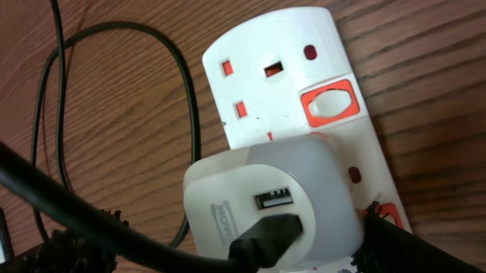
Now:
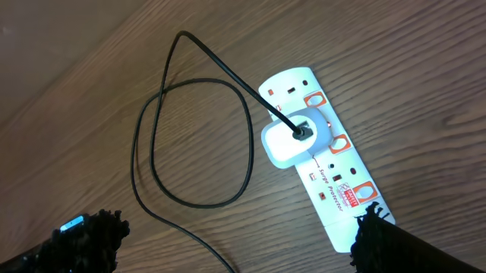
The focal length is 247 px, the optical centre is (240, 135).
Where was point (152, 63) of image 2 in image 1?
out of view
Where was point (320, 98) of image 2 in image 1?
[343, 98]
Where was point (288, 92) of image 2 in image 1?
[265, 72]
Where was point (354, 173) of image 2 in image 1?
out of view
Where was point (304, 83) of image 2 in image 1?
[309, 52]
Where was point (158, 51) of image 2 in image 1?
out of view
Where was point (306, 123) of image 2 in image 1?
[288, 193]
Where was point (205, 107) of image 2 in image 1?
[127, 78]
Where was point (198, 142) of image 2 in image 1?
[118, 141]
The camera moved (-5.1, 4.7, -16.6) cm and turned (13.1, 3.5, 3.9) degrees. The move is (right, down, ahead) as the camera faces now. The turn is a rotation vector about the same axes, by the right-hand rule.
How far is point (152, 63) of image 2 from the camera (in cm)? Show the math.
In image 1: out of view, so can't triangulate
Depth by eye ≈ 41.0 cm
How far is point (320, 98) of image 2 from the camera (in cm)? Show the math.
In image 1: (343, 98)
Lens distortion: small
With the camera's turn undone = (343, 98) rotated by (-13.1, -3.5, -3.9) degrees = (324, 149)
Parallax in y = 149 − 98 = 51 px
Pixels from centre = 149 − 135 = 14 px
Depth = (focal length × move down − pixels from centre × move ahead) ÷ parallax = (247 × 4.7 − 14 × (-16.6)) ÷ 51 = (1160.9 − (-232.4)) ÷ 51 = 1393.3 ÷ 51 = 27.3 cm
